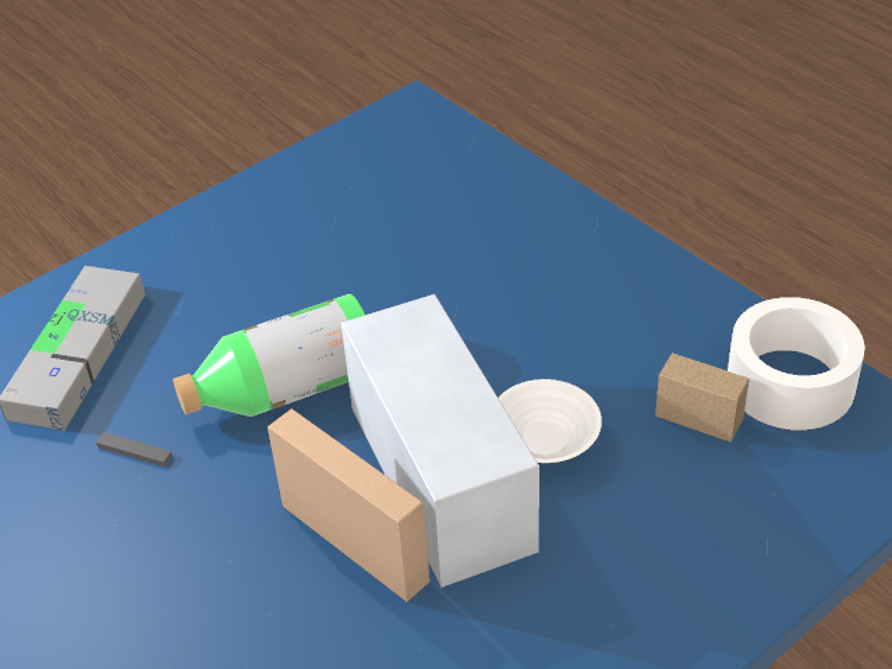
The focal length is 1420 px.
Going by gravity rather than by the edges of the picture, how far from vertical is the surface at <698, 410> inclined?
0 degrees
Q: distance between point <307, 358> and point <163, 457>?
13.7cm
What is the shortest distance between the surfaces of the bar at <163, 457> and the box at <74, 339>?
3.5cm
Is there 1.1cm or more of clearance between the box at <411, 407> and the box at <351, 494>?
no
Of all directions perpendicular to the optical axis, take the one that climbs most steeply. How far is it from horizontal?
46 degrees
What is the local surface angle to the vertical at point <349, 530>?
0 degrees
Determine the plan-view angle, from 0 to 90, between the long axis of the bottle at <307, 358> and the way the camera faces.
68 degrees
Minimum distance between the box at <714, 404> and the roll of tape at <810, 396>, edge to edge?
0.7cm
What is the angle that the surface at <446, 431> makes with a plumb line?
90 degrees
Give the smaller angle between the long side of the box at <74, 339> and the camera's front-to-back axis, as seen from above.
17 degrees
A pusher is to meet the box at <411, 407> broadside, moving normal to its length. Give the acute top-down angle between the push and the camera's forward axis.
68 degrees
